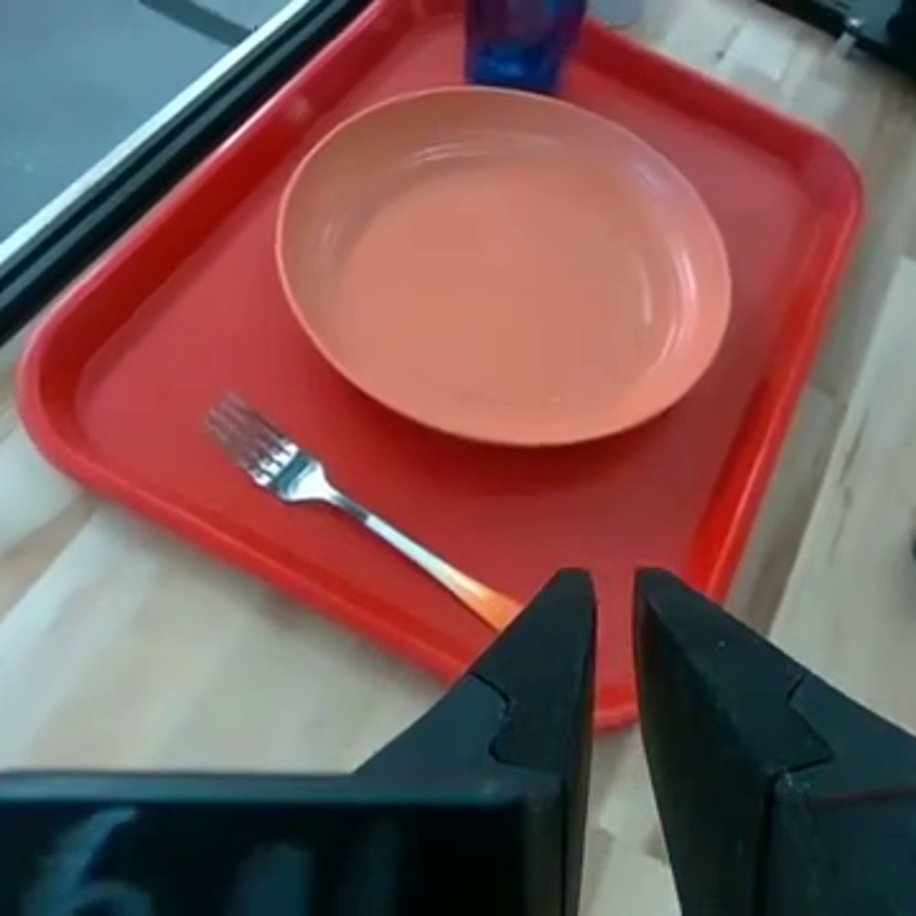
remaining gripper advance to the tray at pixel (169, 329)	33.0 centimetres
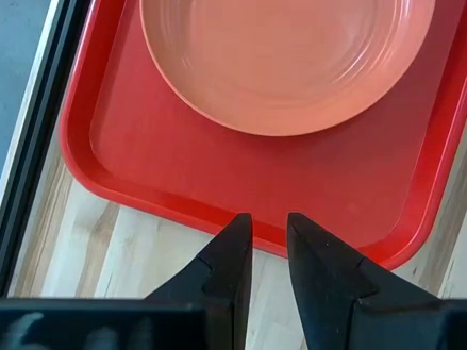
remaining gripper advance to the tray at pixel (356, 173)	19.8 centimetres
